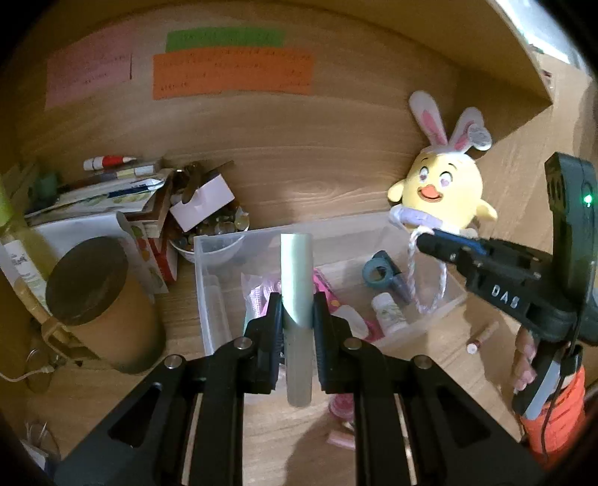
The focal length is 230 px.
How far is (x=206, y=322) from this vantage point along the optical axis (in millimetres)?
152

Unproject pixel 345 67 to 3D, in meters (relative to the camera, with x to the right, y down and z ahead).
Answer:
(0.066, -0.248, 0.253)

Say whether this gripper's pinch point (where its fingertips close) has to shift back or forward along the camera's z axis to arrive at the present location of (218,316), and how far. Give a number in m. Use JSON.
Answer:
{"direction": "forward", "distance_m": 0.091}

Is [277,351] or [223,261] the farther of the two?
[223,261]

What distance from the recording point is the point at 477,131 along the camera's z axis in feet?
0.933

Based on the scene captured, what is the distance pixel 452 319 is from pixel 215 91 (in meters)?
0.436

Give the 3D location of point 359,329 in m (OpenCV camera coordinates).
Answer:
(0.058, 0.085, 0.204)

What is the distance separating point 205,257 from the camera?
238mm

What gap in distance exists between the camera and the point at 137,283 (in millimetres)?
163

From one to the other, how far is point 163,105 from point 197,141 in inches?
2.78

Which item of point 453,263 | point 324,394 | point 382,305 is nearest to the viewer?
point 453,263

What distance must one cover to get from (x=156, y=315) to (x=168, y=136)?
21.6cm

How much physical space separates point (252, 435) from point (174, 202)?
0.253 meters

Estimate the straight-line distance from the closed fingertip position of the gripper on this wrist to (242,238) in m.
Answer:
0.132

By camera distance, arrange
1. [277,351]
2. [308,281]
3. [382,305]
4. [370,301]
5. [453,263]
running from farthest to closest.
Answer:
[370,301]
[382,305]
[453,263]
[308,281]
[277,351]

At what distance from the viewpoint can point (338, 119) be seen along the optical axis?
306 mm

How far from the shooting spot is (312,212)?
39.8 cm

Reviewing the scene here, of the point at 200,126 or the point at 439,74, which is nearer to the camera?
the point at 200,126

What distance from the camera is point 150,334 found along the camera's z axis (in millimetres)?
169

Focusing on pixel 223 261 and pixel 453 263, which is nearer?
pixel 453 263

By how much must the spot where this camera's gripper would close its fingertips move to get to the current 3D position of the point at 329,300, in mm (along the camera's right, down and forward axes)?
(36, 33, 129)

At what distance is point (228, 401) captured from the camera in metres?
0.051

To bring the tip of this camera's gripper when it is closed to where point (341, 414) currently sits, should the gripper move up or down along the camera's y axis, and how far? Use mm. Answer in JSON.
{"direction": "down", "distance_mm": 116}

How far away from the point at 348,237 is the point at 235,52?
0.939ft

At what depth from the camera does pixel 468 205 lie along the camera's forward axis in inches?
11.63

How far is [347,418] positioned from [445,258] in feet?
0.522

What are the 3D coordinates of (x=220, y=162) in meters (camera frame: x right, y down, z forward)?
(-0.107, -0.108, 0.288)
